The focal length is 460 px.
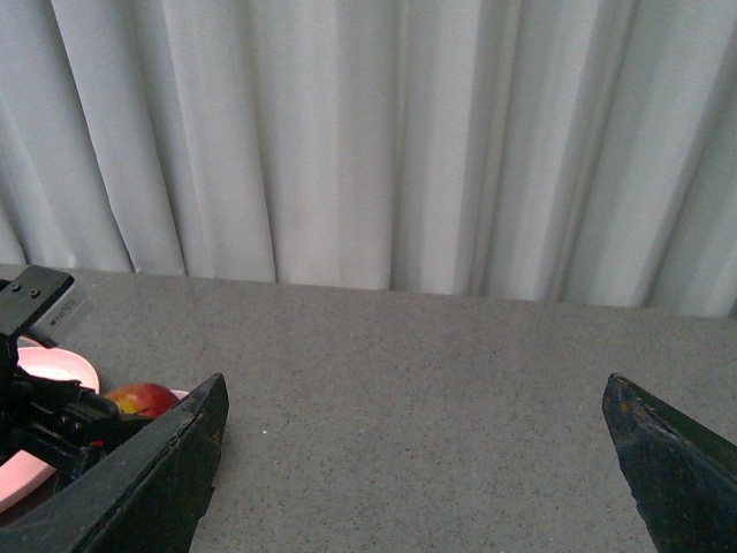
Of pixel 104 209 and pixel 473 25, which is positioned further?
pixel 104 209

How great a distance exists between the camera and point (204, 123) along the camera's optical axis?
0.574m

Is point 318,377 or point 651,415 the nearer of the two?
point 651,415

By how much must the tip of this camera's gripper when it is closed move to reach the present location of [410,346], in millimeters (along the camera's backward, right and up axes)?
(-471, 43, -57)

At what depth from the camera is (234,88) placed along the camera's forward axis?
21.85 inches

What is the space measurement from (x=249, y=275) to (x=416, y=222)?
0.269m

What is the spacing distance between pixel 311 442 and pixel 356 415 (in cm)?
5.5

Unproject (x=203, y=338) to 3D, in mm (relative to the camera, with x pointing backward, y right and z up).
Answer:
(-584, -212, -72)

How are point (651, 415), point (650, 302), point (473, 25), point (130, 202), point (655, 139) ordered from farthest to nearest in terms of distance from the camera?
point (650, 302) → point (130, 202) → point (655, 139) → point (473, 25) → point (651, 415)

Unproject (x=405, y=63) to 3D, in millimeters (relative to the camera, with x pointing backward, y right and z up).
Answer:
(-554, 45, 265)

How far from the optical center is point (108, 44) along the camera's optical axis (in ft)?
1.748

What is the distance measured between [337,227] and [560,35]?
35.7 cm

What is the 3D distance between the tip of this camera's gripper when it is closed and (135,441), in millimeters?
53

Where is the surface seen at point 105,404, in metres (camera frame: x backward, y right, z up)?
(-0.281, -0.163, -0.076)

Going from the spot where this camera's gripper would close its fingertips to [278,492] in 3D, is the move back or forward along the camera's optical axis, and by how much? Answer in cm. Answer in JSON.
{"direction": "forward", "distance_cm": 29.7}

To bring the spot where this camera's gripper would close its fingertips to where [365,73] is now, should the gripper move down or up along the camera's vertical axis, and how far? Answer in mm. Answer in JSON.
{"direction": "up", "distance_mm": 268}

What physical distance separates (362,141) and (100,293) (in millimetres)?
446

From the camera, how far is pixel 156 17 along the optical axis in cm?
54.1

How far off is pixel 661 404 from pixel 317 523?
13.79 inches

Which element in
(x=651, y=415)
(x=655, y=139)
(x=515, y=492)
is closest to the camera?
(x=651, y=415)

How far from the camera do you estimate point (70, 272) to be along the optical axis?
0.728 m

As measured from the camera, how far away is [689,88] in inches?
20.33

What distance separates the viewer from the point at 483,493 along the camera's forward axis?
398mm

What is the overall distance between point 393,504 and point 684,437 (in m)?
0.354

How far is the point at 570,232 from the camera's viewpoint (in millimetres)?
664

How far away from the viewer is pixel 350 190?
0.618 m

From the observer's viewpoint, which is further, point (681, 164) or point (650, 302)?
point (650, 302)
